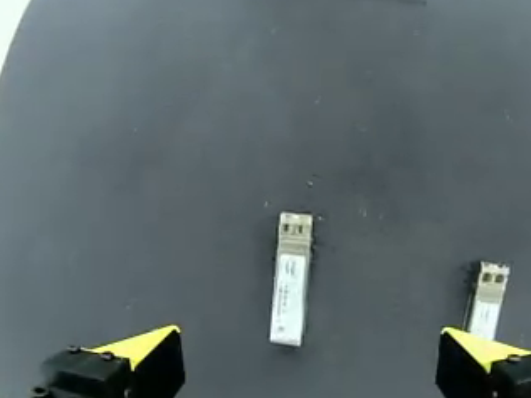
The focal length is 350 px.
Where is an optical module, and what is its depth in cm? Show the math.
Location: (291, 277)
Edge pixels: (285, 344), (297, 213)
Span in pixels = sqrt((297 - 285)**2 + (344 - 213)**2) = 132 px
True span ~ 5.8 cm
Depth = focal length * true span / span in pixels = 350 * 5.8 / 132 = 15.4 cm
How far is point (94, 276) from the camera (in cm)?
16.8
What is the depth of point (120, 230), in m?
0.17
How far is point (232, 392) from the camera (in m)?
0.15
